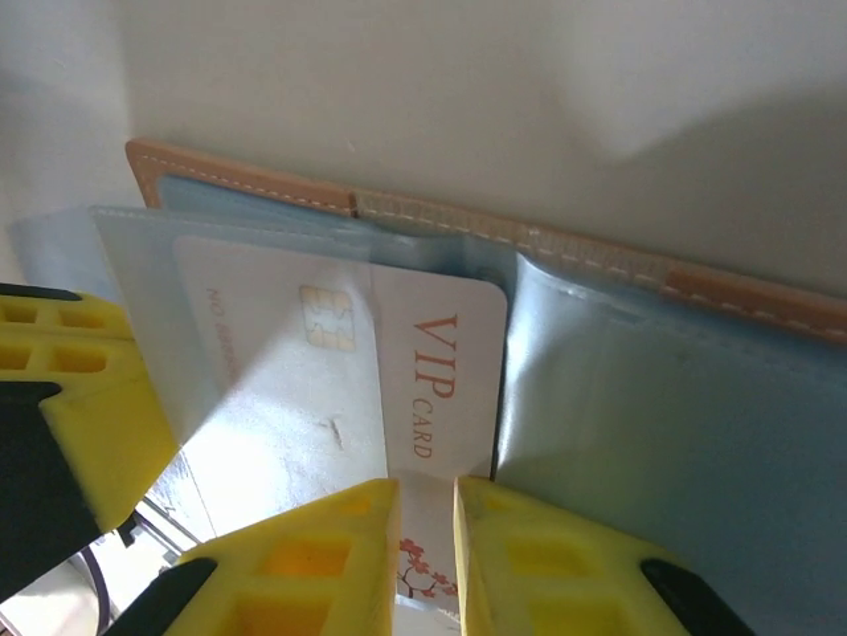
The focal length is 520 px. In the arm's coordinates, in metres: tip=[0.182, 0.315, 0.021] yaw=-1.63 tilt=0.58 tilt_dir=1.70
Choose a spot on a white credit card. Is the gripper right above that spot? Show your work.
White credit card: at (444, 365)
Spot straight below the gripper: (431, 499)
Offset right in the picture ~ 0.002 m
Offset up in the picture ~ 0.032 m
Picture right, in the arm's axes = (cos(yaw), sin(yaw)) = (cos(-1.63), sin(-1.63)) = (-0.059, -0.998)
Picture up, in the arm's axes = (-sin(yaw), cos(yaw)) = (0.998, -0.059)
Move = offset right * picture right + offset up * picture up = 0.002 * (-0.059, -0.998) + 0.032 * (0.998, -0.059) = (0.032, -0.004) m
New position = tip + move = (0.182, 0.315) + (0.032, -0.004) = (0.214, 0.311) m
Length of the move = sqrt(0.032**2 + (-0.004)**2) = 0.032 m
Lined up (within 0.02 m)? 0.032 >= 0.02, so no
